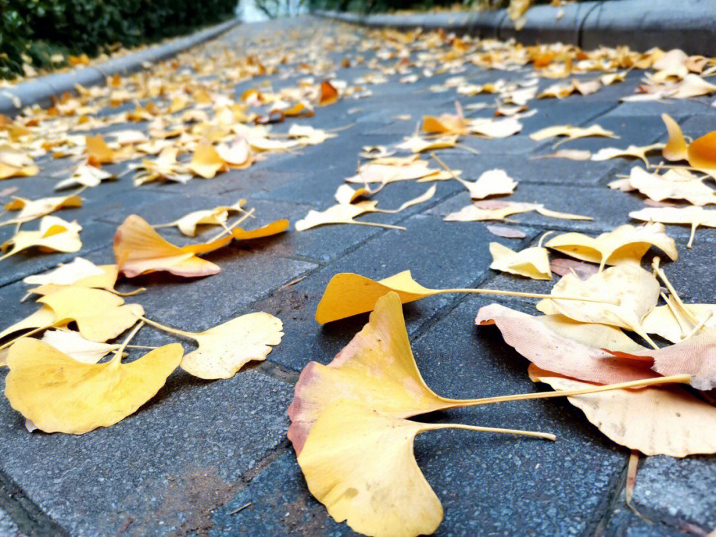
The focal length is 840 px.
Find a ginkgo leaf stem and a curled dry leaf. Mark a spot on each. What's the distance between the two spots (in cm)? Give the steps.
Ginkgo leaf stem: at (576, 392), depth ≈ 22.6 cm
Curled dry leaf: at (567, 345), depth ≈ 24.6 cm
Difference in the image plane ≈ 1.1 cm
Depth difference = 24.6 - 22.6 = 2.0 cm
Distance = √(difference in the image plane² + depth difference²) = √(1.1² + 2.0²) = 2.3 cm
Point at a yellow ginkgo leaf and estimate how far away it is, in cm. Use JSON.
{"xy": [369, 292], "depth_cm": 26.9}
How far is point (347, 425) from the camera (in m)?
0.214
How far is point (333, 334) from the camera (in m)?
0.286
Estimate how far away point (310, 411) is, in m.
0.228
